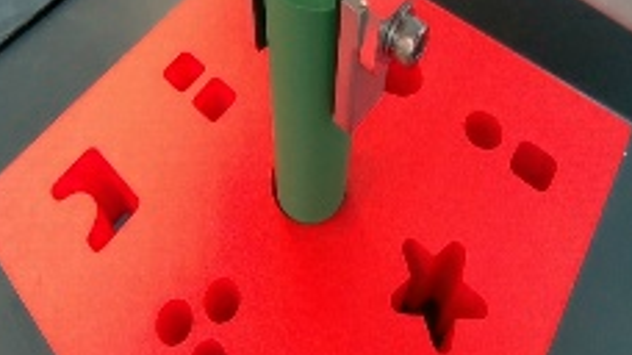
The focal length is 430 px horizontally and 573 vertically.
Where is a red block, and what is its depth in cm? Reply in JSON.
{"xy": [220, 342], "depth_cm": 16.9}
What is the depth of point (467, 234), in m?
0.184
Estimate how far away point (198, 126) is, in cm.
21.6
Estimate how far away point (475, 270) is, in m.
0.177
